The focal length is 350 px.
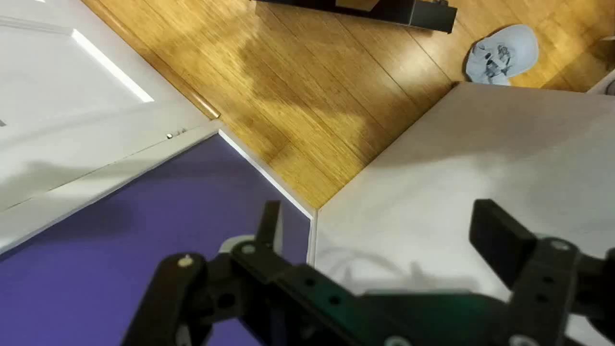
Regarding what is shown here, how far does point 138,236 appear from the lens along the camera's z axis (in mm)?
534

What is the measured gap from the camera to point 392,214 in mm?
732

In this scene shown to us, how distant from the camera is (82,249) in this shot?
0.452 m

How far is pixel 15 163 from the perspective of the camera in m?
0.463

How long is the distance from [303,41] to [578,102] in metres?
0.631

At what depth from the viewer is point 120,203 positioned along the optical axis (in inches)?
21.82

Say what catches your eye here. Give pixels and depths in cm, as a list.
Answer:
- light panel (433, 202): 64.5 cm
- cap (504, 55): 86.8 cm

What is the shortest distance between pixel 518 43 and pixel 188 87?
2.824 ft

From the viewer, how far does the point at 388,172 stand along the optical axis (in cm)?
89.7

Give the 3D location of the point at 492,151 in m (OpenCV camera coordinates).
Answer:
(0.319, -0.040, 0.615)

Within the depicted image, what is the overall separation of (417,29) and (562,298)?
0.939 m

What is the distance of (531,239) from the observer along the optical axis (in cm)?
12.5

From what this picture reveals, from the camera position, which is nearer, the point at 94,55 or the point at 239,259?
the point at 239,259

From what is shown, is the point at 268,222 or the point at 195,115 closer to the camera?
the point at 268,222

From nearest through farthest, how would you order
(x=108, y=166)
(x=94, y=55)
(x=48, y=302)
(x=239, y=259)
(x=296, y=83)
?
1. (x=239, y=259)
2. (x=48, y=302)
3. (x=108, y=166)
4. (x=94, y=55)
5. (x=296, y=83)

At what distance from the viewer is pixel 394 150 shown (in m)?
0.981

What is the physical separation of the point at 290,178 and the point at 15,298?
0.750 m

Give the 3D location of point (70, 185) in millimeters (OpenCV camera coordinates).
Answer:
(-339, 15, 501)
